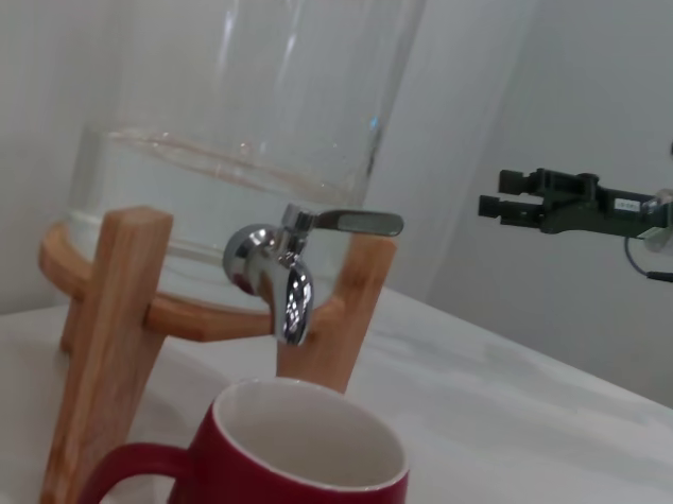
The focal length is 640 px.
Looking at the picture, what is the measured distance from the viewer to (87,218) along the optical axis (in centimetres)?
30.1

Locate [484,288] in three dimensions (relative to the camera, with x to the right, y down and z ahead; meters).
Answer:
(0.317, 0.078, 1.390)

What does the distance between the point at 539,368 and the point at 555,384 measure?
0.117 ft

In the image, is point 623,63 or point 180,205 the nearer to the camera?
point 180,205

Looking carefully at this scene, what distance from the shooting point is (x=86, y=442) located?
0.884 feet

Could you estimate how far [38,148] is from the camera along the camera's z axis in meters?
0.432

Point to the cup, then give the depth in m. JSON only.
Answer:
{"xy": [307, 454], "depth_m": 0.274}

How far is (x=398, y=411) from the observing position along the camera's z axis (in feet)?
1.620

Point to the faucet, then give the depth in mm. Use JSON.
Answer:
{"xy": [282, 275], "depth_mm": 267}

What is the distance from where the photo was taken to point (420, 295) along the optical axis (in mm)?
1398

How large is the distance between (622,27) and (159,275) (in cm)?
119.1

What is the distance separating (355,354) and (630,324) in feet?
3.385

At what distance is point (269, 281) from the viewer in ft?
0.882

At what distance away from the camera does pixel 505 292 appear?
137.1 centimetres

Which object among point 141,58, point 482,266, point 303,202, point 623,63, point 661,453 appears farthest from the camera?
point 482,266

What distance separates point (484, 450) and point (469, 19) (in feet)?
2.573

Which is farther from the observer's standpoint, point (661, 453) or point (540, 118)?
point (540, 118)

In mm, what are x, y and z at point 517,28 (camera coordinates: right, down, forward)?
(343, -426, 1243)

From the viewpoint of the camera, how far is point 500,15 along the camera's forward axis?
1.146m
